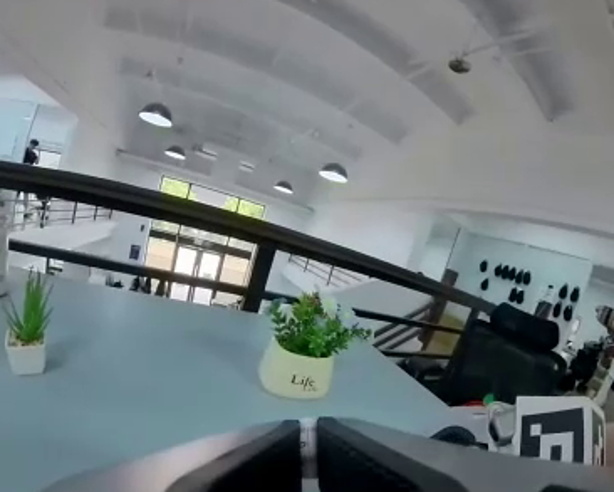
<question>What's the distance to the spot at pixel (287,242) from the camera position?</question>
<answer>2.7 feet</answer>
<question>I'd like to know the distance between the spot at pixel (435,123) and the spot at pixel (287,242).</question>
<answer>14.4 feet</answer>
<question>From the camera, how far is the spot at pixel (435,123)?</question>
<answer>13.0 feet</answer>
<question>the depth at the spot at pixel (150,177)?</question>
<answer>18.1 feet</answer>
<question>Estimate the camera's range to the spot at pixel (448,177).</question>
<answer>12.8 feet</answer>
